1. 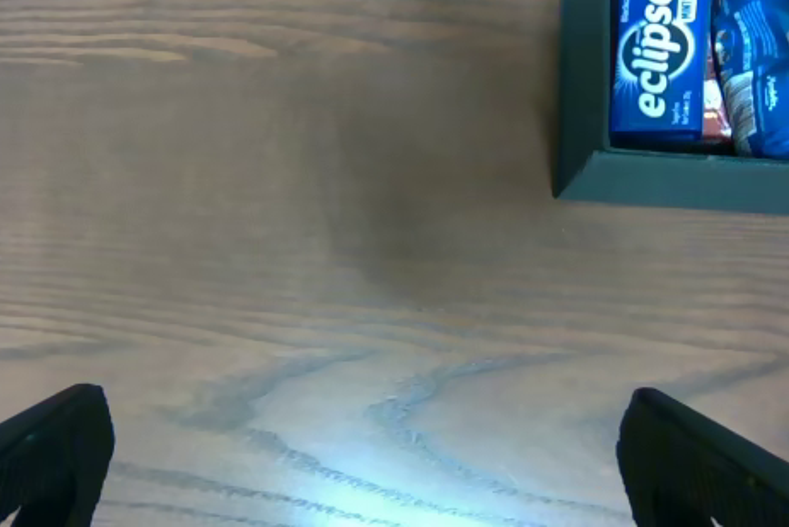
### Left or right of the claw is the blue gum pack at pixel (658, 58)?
right

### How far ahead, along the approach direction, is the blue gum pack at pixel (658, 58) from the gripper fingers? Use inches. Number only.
7.1

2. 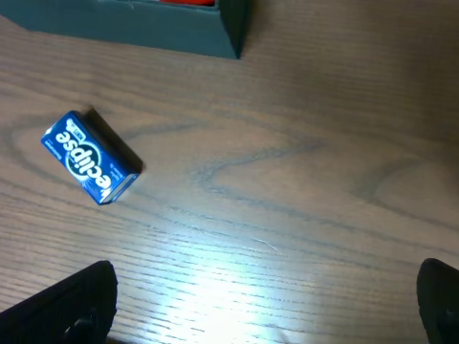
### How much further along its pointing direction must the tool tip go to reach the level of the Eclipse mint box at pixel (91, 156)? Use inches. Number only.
6.3

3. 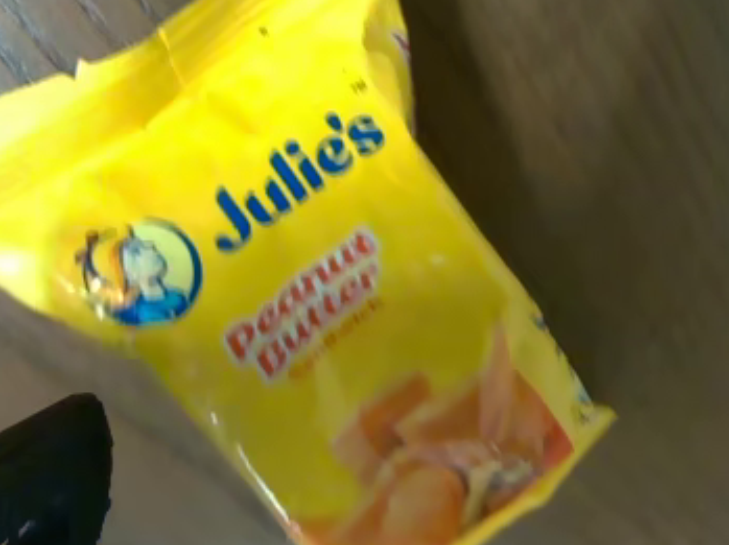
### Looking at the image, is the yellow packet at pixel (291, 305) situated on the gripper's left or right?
left

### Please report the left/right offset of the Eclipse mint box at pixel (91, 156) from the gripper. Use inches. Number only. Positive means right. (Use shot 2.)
-5.6

